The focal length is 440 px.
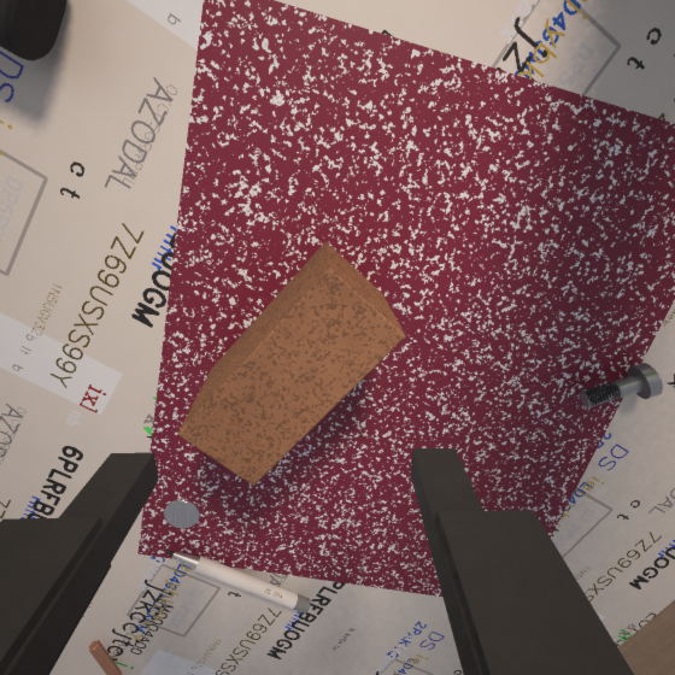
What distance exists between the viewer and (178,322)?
276mm

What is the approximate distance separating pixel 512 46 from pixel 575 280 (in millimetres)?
138

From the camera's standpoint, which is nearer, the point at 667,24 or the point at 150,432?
the point at 667,24

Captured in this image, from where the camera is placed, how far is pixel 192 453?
310mm

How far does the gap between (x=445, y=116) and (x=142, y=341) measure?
22.4 centimetres

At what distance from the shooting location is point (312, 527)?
33.8 cm

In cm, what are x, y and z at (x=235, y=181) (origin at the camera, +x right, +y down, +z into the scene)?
(-5.7, -8.8, 24.8)

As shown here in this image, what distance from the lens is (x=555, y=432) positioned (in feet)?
1.042

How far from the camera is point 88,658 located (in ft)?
1.238

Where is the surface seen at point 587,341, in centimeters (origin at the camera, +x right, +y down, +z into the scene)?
(16.6, 0.3, 29.4)

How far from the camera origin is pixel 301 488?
32.5 centimetres

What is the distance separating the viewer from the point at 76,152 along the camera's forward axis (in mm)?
240

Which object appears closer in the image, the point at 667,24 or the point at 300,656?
the point at 667,24

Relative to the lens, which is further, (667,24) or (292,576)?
(292,576)

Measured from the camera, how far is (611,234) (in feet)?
0.883

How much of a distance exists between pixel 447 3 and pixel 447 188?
0.294 ft

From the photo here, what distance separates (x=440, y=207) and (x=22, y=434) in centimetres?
31.1

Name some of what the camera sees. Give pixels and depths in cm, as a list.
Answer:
- bolt (632, 383): 28.9 cm
- marker (244, 581): 34.2 cm
- box (292, 367): 20.4 cm
- coin (181, 514): 32.5 cm
